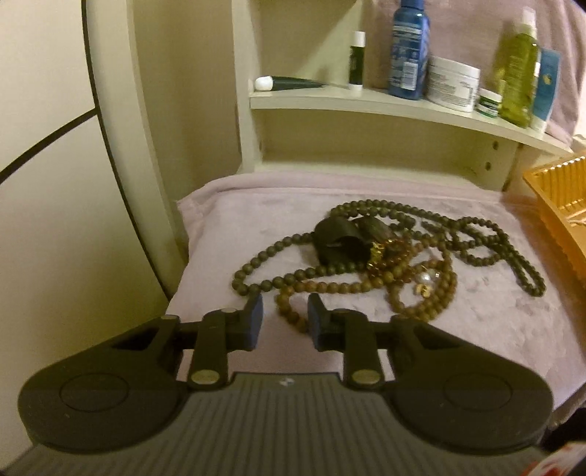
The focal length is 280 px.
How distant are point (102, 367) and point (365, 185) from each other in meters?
0.26

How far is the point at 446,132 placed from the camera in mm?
315

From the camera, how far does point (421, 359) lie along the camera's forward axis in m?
0.06

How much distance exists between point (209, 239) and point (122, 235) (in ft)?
0.77

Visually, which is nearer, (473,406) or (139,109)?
(473,406)

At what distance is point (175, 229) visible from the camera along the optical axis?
41.6cm

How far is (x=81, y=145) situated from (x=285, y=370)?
323 mm

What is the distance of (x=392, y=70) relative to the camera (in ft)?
0.77

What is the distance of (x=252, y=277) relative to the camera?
0.602 feet

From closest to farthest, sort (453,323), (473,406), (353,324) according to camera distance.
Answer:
(473,406) < (353,324) < (453,323)

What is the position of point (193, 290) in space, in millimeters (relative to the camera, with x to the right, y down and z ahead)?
(-67, 36, 174)

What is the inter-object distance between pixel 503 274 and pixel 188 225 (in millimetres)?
302

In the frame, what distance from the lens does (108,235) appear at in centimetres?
32.0

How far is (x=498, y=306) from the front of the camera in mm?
160

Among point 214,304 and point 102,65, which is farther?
point 102,65

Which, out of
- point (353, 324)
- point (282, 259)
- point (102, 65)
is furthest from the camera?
point (102, 65)

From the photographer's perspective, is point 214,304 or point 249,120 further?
point 249,120

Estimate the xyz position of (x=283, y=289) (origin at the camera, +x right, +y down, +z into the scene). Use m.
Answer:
(-0.006, 0.033, 0.173)

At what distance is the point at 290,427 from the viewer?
0.04m

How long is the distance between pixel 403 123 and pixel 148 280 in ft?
1.55

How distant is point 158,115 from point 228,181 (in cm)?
17.9

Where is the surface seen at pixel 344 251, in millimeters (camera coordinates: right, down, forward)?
(36, 10, 190)

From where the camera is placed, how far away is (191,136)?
34.9cm
